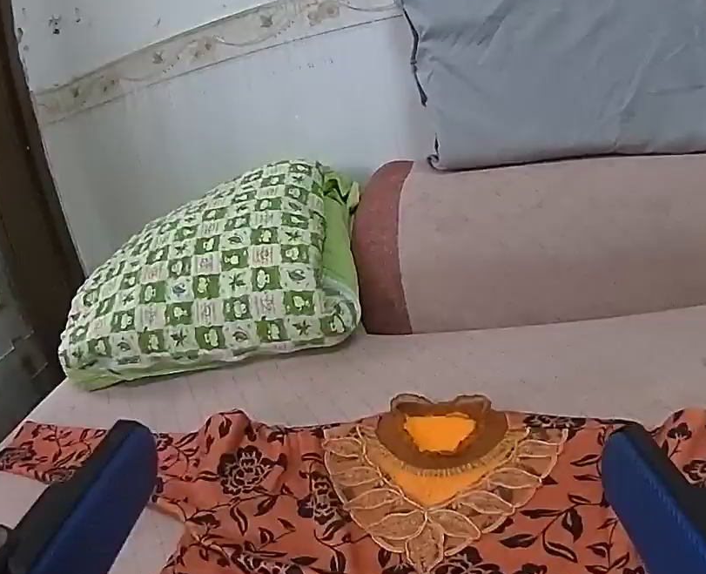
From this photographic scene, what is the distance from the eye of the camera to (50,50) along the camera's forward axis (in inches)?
46.66

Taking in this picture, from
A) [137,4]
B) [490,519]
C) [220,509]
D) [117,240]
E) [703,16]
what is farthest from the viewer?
[117,240]

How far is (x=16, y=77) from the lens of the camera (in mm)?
1109

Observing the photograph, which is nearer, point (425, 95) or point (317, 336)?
point (317, 336)

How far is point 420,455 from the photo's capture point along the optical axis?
566 millimetres

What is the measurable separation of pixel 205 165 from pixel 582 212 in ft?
2.80

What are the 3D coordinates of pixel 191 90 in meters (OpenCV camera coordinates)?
(-0.380, -0.453, 1.145)

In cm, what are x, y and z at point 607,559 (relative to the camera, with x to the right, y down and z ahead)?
(21.3, 23.5, 37.6)

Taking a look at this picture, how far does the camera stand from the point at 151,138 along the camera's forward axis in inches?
48.25

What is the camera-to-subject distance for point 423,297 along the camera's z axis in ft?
2.79

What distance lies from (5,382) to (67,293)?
1.026ft

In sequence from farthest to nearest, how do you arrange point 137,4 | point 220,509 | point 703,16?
point 137,4
point 703,16
point 220,509

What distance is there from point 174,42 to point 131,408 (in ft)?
2.72

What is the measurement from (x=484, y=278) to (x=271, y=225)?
346 millimetres

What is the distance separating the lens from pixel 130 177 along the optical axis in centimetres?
128.8

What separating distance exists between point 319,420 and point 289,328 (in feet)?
0.53

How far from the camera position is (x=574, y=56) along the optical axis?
0.79 meters

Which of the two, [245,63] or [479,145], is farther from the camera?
[245,63]

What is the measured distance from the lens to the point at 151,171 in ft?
4.15

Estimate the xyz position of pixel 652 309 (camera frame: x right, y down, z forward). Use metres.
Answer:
(0.467, 0.039, 0.744)

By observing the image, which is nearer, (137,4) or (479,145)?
(479,145)

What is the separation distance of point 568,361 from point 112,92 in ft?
3.93

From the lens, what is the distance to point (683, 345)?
0.63m
